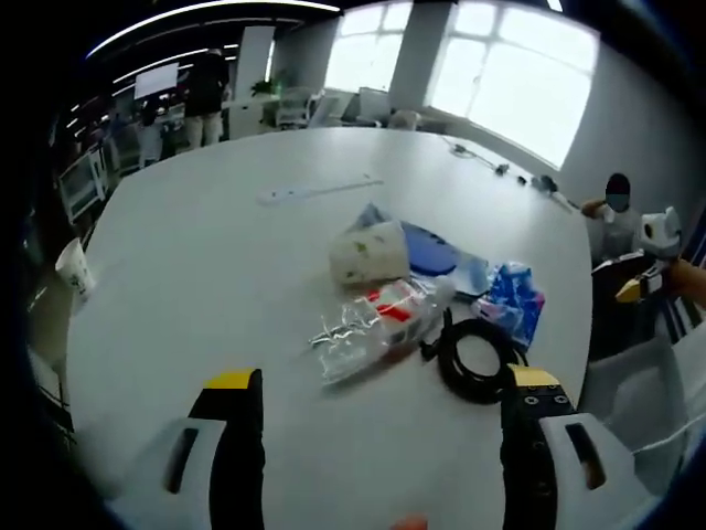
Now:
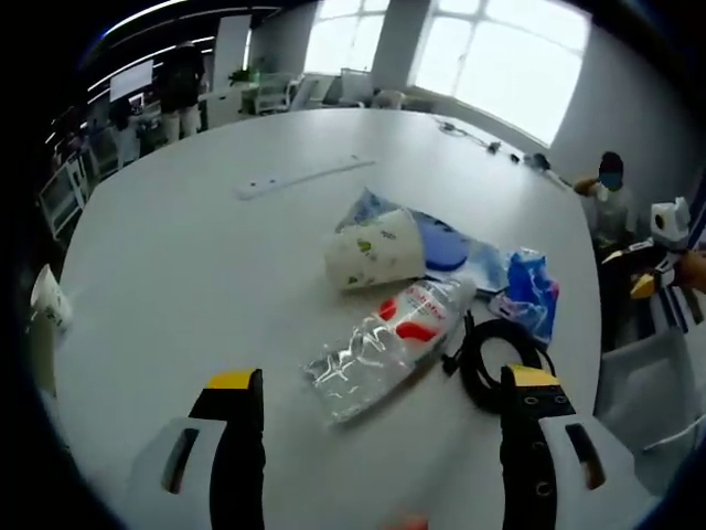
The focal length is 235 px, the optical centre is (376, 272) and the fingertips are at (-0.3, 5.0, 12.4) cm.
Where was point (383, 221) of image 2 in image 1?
[376, 228]
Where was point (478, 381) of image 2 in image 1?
[452, 368]
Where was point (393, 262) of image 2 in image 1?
[382, 261]
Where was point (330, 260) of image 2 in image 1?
[333, 257]
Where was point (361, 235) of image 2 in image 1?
[358, 239]
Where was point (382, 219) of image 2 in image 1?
[376, 227]
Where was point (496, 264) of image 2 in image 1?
[481, 272]
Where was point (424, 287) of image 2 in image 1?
[406, 282]
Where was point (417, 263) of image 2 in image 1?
[402, 263]
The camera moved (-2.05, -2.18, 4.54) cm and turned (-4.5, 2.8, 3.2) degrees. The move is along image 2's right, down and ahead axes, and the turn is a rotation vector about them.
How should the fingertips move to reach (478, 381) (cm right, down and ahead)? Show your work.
In image 1: (452, 368)
Lens distortion: too large to triangulate
Estimated depth ≈ 17.7 cm
Right of the camera ≈ 9.0 cm
Down from the camera ≈ 9.6 cm
From the fingertips = (right, down, depth) − fingertips = (9.0, 9.6, 17.7) − (-0.3, 5.0, 12.4) = (9.3, 4.6, 5.3) cm
Is that point where the fingertips would close? no
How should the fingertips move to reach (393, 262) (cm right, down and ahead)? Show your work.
In image 1: (382, 261)
Lens distortion: small
Without the rotation = (382, 261) rotated by (4.5, -2.8, -3.2) degrees = (369, 242)
Parallax in x = 369 − 393 = -24 px
Pixels from centre = 369 − 376 = -7 px
Depth = (focal length × move right − pixels from centre × move ahead) ÷ parallax = (235 × (-2.05) − (-7) × 4.54) ÷ (-24) = (-481.75 − (-31.78)) ÷ (-24) = -449.97 ÷ (-24) = 18.7 cm
Right of the camera = (x − centre x) × depth ÷ focal length = (393 − 376) × 18.7 ÷ 235 = 1.4 cm
Down from the camera = (y − centre y) × depth ÷ focal length = (262 − 272) × 18.7 ÷ 235 = -0.8 cm
From the fingertips = (right, down, depth) − fingertips = (1.4, -0.8, 18.7) − (-0.3, 5.0, 12.4) = (1.7, -5.8, 6.3) cm
Is that point where the fingertips would close? no
